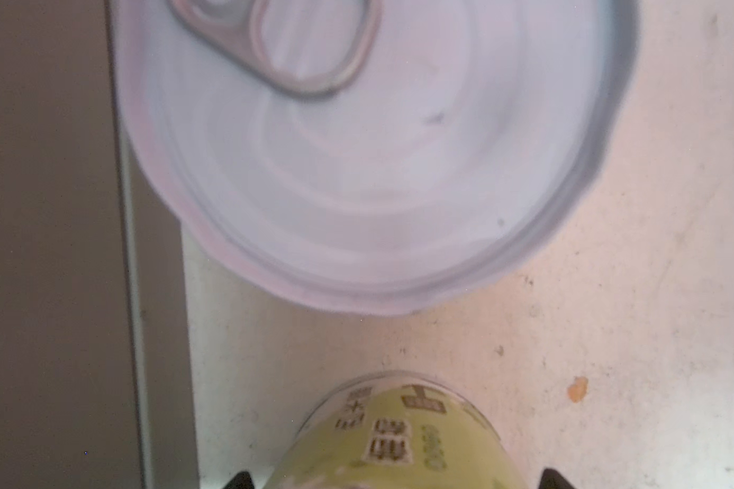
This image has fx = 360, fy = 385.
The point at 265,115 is six centimetres above the shelf.
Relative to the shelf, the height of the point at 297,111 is six centimetres.
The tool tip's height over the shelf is two centimetres.
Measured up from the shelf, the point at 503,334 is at zero centimetres.
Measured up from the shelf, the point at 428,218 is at six centimetres.
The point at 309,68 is six centimetres above the shelf.
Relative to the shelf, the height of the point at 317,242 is six centimetres.
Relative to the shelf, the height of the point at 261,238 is six centimetres.
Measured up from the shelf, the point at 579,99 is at six centimetres.
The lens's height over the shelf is eleven centimetres.
